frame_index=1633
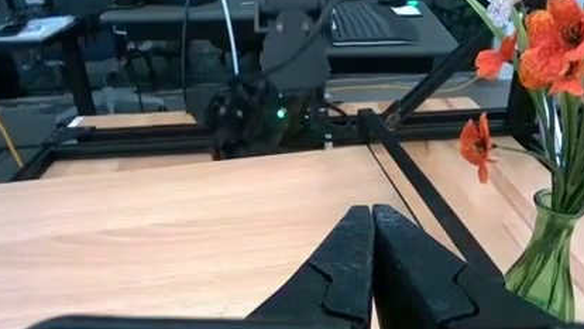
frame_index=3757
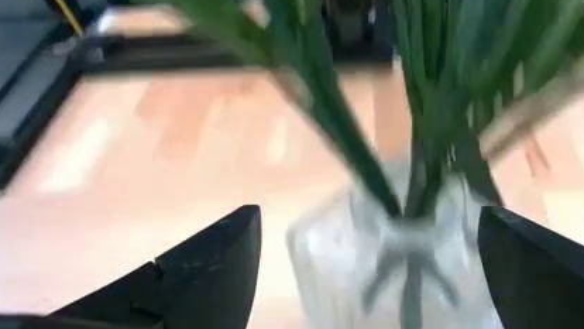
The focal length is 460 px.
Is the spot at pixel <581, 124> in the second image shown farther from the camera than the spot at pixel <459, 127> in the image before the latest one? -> No.
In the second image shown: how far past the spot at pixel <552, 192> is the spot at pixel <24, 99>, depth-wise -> Approximately 189.9 centimeters.
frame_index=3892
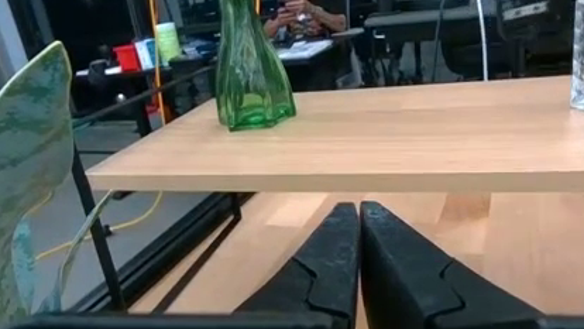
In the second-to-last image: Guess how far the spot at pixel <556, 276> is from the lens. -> Approximately 7.3 centimeters.
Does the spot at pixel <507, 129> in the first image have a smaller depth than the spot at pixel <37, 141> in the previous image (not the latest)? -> No.
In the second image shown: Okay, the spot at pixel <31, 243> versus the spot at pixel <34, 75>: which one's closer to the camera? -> The spot at pixel <31, 243>.
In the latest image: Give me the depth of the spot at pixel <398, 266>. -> Approximately 7.6 centimeters.
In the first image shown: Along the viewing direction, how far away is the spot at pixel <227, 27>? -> Approximately 103.4 centimeters.
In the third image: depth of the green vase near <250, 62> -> Approximately 35.4 centimeters.
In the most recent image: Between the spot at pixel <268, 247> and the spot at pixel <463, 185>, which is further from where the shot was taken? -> The spot at pixel <268, 247>.
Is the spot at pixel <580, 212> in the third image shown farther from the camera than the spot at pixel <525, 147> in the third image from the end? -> No.
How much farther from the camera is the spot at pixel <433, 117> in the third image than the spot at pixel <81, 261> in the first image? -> 5.1 centimeters.
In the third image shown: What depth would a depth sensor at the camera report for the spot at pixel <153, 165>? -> Approximately 31.6 centimeters.
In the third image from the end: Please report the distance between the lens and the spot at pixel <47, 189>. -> Approximately 34.1 centimeters.
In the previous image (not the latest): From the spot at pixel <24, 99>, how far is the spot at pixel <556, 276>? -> Approximately 262.8 centimeters.
